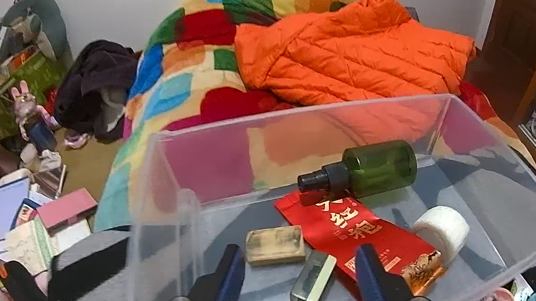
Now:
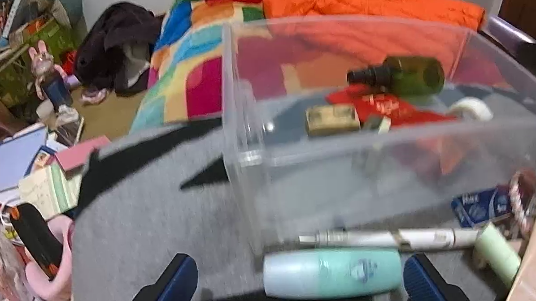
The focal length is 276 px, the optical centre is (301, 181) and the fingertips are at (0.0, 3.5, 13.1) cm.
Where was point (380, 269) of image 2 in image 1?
out of view
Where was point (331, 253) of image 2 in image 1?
out of view
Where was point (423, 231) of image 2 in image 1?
out of view
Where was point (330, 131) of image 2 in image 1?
[271, 262]
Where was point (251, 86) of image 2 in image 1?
[194, 193]
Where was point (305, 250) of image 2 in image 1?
out of view
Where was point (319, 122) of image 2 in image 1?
[258, 253]
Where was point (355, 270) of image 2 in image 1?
out of view
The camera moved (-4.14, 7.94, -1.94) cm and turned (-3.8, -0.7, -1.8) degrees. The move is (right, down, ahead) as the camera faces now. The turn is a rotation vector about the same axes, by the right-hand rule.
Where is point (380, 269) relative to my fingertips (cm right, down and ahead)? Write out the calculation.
Same point in image 1: out of view, so can't triangulate
Depth by eye ≈ 13.1 cm
Right of the camera ≈ 4.0 cm
Down from the camera ≈ 4.5 cm
From the fingertips = (right, down, depth) - fingertips = (4.0, 4.5, 13.1) - (0.0, 3.5, 13.1) = (4.0, 1.0, 0.0) cm
Between the fingers? maybe
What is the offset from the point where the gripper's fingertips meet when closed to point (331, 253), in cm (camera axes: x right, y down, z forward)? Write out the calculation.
Same point in image 1: out of view, so can't triangulate
Depth by eye ≈ 13.6 cm
Right of the camera = (x - centre x) * depth / focal length = (331 - 301) * 13.6 / 276 = 1.5 cm
Down from the camera = (y - centre y) * depth / focal length = (253 - 181) * 13.6 / 276 = 3.5 cm
From the fingertips = (right, down, depth) - fingertips = (1.5, 3.5, 13.6) - (0.0, 3.5, 13.1) = (1.5, 0.0, 0.5) cm
Between the fingers? yes
